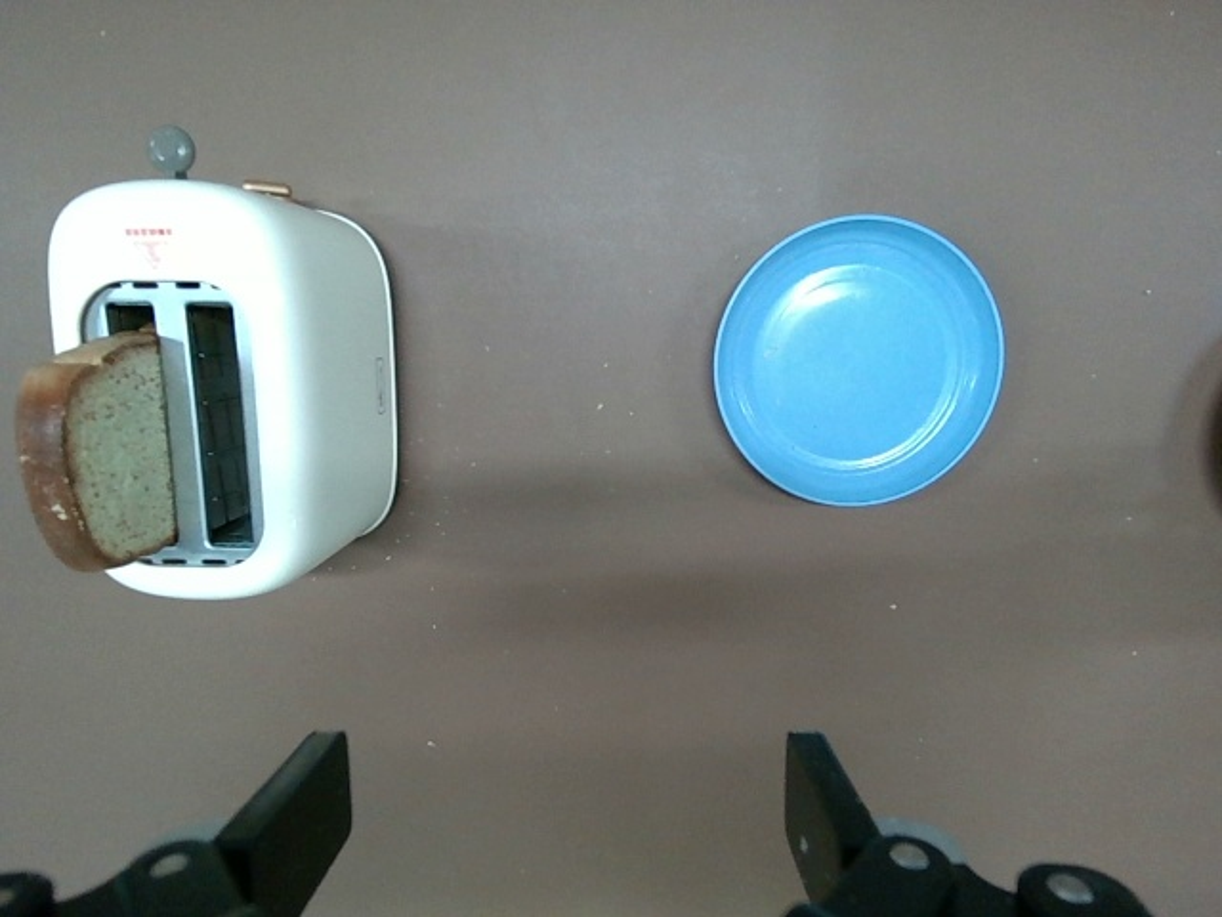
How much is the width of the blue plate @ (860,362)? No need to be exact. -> 20 centimeters
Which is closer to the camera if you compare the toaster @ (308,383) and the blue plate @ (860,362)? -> the toaster
